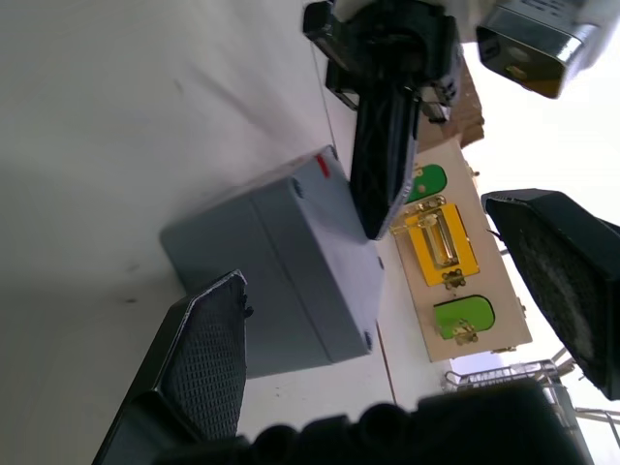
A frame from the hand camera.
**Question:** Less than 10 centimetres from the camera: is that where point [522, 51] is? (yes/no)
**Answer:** no

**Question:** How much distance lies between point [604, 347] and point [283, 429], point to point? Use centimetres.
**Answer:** 5.6 centimetres

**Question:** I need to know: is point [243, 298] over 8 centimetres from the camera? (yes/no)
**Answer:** yes

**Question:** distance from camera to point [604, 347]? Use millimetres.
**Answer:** 64 millimetres

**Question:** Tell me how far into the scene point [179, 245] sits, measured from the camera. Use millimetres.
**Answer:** 123 millimetres

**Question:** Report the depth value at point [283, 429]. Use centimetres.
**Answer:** 5.6 centimetres

